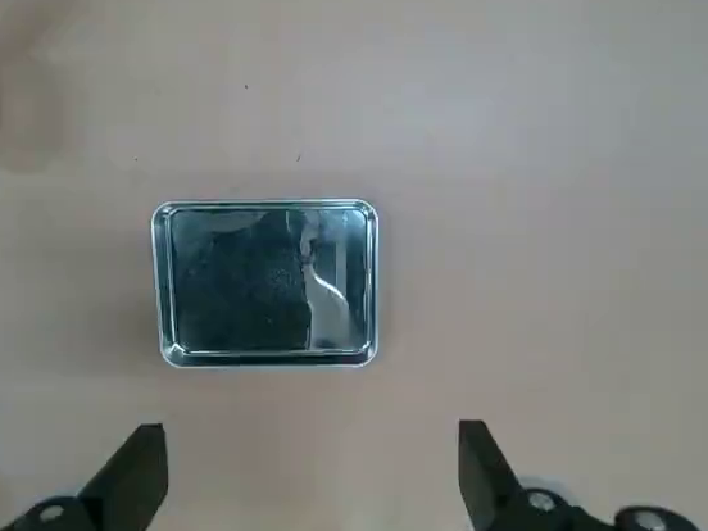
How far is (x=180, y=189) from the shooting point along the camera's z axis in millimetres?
581

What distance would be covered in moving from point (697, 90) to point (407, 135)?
13.15 inches

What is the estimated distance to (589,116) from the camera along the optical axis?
22.42 inches

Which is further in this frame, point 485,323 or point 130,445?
point 485,323

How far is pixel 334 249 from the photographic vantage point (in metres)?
0.592

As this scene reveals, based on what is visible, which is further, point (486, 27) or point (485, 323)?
point (485, 323)

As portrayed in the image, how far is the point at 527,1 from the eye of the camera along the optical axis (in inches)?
21.40

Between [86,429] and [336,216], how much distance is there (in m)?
0.429

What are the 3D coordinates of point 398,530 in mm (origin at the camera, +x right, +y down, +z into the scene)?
(59, 356, 675)

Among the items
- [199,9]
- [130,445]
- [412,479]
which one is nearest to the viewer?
[130,445]

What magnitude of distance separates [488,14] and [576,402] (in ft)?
1.583

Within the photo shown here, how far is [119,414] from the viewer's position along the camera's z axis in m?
0.637

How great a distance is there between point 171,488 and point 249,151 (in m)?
0.453

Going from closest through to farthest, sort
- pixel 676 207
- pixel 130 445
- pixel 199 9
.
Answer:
pixel 130 445 < pixel 199 9 < pixel 676 207

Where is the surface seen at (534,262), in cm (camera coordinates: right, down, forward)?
(21.7, -0.4, 60.3)

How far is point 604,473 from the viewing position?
66.1 cm

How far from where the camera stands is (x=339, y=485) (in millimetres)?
661

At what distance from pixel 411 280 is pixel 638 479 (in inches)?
15.97

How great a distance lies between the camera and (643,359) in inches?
24.80

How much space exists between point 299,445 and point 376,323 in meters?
0.193

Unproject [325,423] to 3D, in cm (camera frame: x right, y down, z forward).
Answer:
(-3.7, 20.3, 64.3)

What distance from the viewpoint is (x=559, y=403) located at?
64.0cm

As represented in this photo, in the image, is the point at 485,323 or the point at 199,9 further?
the point at 485,323
